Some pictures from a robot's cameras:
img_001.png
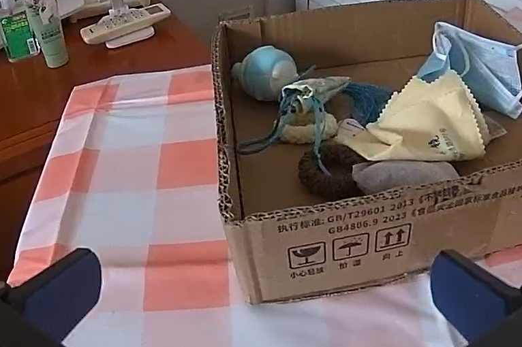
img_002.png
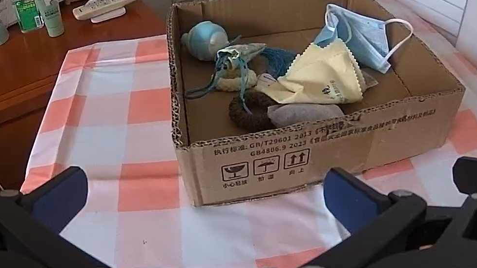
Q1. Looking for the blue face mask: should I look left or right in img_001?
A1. right

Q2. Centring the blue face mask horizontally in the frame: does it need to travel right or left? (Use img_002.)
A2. left

